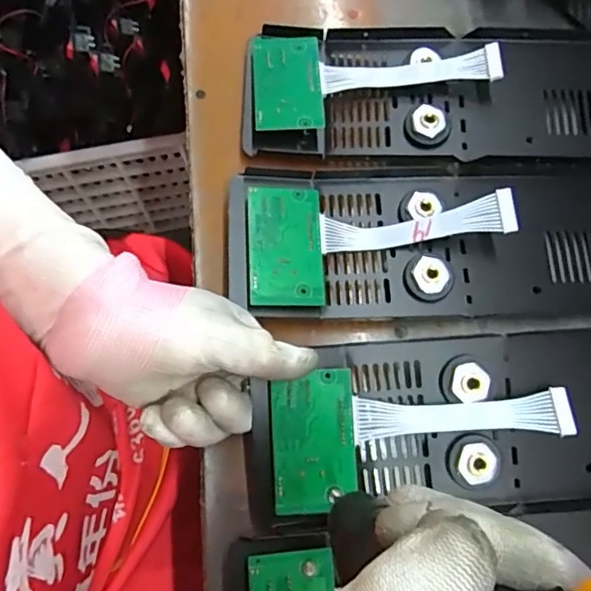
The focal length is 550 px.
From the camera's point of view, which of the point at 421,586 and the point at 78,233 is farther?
the point at 78,233

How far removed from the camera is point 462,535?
12.3cm

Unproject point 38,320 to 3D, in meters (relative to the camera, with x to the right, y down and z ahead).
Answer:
(-0.124, 0.012, 0.265)

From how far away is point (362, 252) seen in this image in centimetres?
34.5

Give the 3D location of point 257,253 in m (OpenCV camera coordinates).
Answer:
(-0.022, -0.025, 0.325)

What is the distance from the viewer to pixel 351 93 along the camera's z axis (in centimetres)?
37.4

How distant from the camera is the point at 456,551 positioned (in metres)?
0.121

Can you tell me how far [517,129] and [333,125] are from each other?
0.124m

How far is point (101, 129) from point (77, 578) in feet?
2.303

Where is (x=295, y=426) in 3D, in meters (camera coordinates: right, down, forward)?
(0.000, 0.070, 0.295)

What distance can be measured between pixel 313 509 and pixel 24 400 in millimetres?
152

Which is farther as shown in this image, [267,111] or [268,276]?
[267,111]

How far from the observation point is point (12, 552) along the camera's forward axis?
24.5 centimetres

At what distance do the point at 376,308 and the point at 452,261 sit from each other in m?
0.057

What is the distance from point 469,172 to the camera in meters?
0.361

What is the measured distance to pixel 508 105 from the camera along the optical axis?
14.97 inches

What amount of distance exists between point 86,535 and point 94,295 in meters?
0.167

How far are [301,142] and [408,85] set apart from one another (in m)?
0.082

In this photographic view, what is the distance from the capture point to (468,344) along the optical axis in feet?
1.030

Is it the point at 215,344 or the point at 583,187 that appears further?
the point at 583,187

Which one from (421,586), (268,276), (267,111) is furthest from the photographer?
(267,111)

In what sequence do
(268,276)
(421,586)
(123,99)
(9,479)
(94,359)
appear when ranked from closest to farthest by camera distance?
(421,586) → (9,479) → (94,359) → (268,276) → (123,99)

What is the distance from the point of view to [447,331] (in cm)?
32.1
